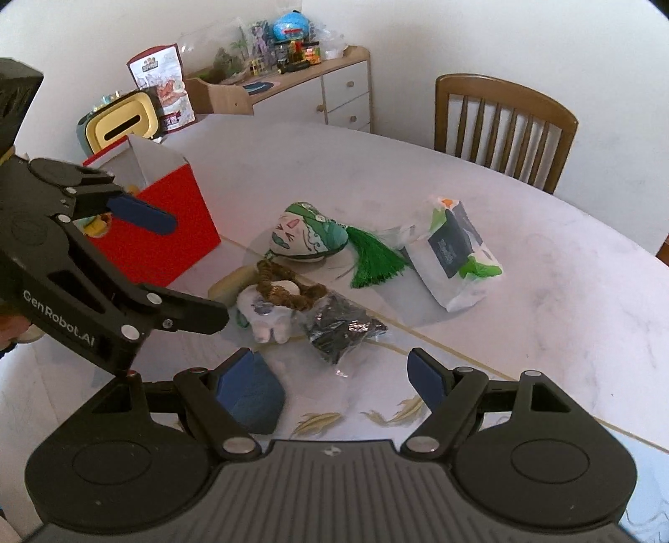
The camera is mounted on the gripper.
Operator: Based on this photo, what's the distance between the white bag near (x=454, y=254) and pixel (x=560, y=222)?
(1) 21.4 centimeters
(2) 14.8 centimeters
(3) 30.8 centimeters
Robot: (1) 21.4 centimeters
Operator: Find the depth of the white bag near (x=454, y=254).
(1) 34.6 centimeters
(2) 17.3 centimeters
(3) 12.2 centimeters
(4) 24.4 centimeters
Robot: (4) 24.4 centimeters
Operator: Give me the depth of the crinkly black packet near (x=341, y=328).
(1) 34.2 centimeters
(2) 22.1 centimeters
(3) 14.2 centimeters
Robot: (2) 22.1 centimeters
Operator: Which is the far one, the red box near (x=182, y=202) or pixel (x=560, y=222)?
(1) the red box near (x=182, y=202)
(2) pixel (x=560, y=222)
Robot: (2) pixel (x=560, y=222)
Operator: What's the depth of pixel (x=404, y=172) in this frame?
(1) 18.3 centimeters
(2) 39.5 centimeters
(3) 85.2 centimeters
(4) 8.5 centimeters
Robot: (2) 39.5 centimeters
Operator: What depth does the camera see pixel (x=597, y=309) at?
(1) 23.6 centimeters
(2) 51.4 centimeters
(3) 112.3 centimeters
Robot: (1) 23.6 centimeters
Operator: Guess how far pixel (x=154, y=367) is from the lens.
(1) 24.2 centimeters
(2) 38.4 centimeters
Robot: (1) 24.2 centimeters
